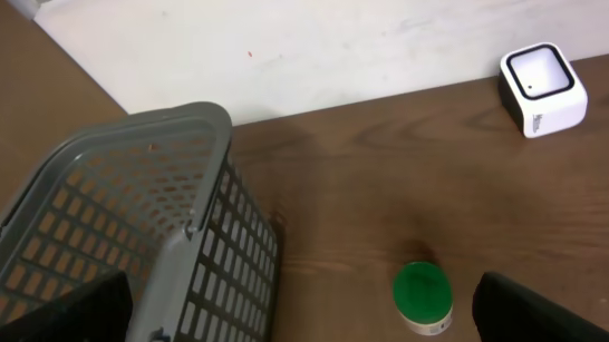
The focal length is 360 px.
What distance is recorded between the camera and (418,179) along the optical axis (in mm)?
590

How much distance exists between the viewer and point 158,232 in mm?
629

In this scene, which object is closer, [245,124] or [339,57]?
[339,57]

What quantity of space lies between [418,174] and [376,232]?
122mm

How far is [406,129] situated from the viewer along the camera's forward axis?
0.65 metres

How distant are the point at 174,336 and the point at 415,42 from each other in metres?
0.57

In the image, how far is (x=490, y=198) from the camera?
0.53m

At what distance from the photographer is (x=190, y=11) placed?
0.61 metres

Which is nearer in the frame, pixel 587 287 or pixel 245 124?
pixel 587 287

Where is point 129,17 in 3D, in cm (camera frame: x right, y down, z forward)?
(-30.9, -27.2, 62.5)

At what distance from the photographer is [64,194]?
48.7cm

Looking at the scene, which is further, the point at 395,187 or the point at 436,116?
the point at 436,116

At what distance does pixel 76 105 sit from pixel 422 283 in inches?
27.27

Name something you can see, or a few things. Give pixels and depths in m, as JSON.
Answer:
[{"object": "green-lidded jar", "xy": [422, 296], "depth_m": 0.415}]

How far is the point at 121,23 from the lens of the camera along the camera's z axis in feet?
2.09

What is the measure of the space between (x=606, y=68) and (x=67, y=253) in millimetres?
865

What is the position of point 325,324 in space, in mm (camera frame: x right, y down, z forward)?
(28, 214, 509)

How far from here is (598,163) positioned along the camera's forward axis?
511mm
